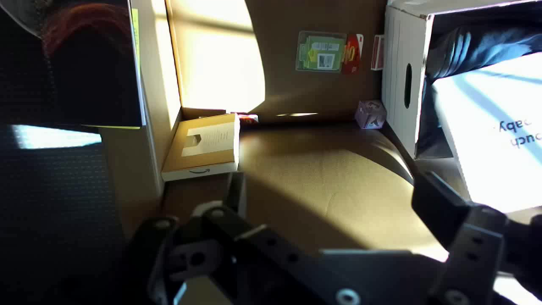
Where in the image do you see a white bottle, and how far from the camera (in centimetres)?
I can't spot any white bottle.
